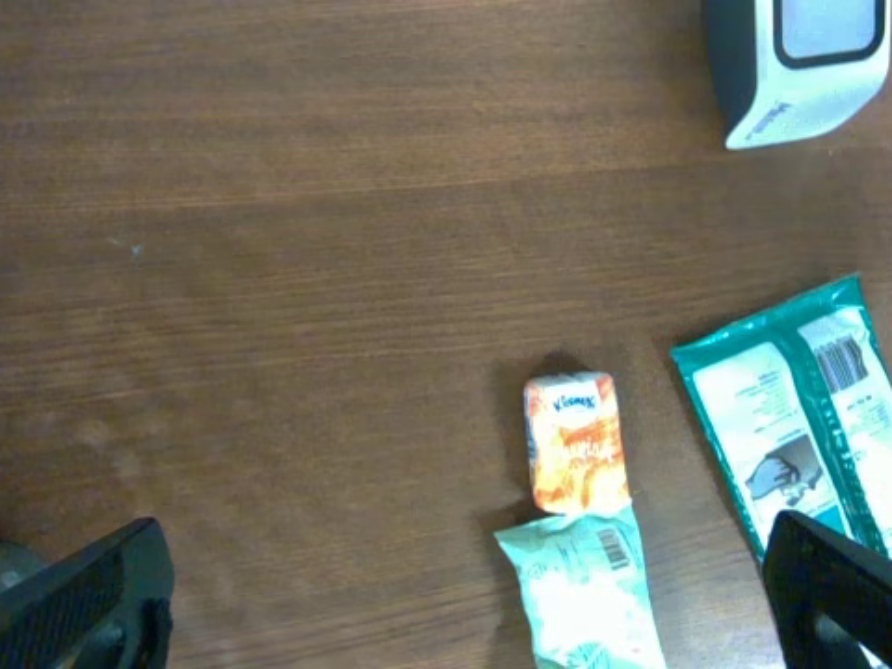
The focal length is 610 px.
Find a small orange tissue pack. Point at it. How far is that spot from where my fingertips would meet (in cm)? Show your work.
Where the fingertips would meet: pixel (465, 549), depth ≈ 9.5 cm
Small orange tissue pack: pixel (571, 406), depth ≈ 34.8 cm
Ahead = object depth - fingertip depth = 34.8 - 9.5 = 25.3 cm
Right of the fingertips ≈ 5.8 cm
Down from the fingertips ≈ 0.7 cm
Total distance = sqrt(ahead^2 + right^2 + down^2) = sqrt(25.3^2 + 5.8^2 + 0.7^2) = 26.0 cm
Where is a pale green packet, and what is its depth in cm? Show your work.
Position in the image: (575, 554)
Opposite edges: (524, 608), (646, 584)
Span in the image = sqrt((646 - 524)^2 + (608 - 584)^2) = 124 px
Real span ≈ 6.9 cm
Depth = focal length * real span / span in the image = 610 * 6.9 / 124 = 33.9 cm
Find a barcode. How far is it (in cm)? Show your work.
Position in the image: (839, 355)
Opposite edges: (834, 343), (850, 384)
Span in the image = sqrt((850 - 834)^2 + (384 - 343)^2) = 44 px
Real span ≈ 2.8 cm
Depth = focal length * real span / span in the image = 610 * 2.8 / 44 = 38.8 cm
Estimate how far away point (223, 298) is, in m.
0.355
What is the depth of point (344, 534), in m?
0.350
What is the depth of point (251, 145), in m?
0.366
